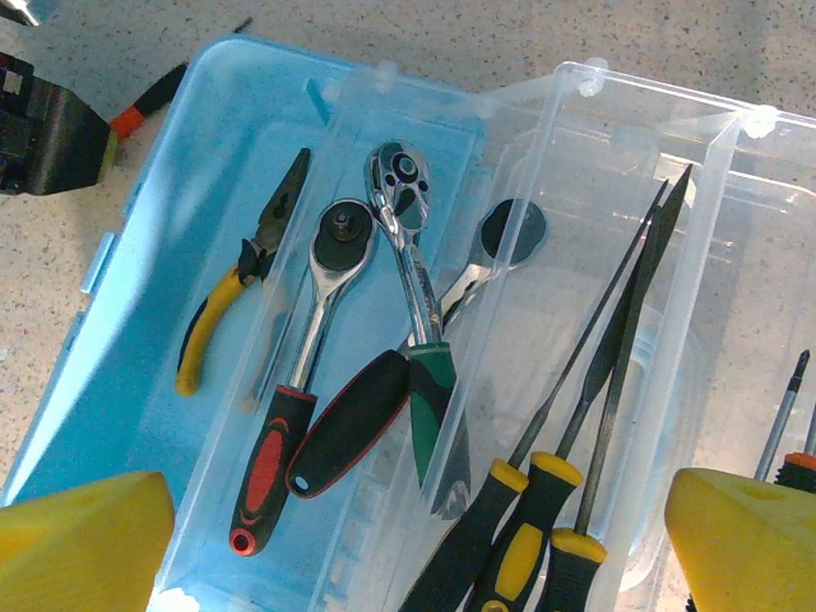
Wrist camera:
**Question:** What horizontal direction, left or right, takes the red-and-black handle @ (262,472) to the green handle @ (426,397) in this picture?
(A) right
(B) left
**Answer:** (A) right

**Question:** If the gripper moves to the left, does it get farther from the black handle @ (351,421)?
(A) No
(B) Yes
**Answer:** (A) No

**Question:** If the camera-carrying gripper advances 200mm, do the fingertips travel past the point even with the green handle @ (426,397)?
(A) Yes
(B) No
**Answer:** (A) Yes

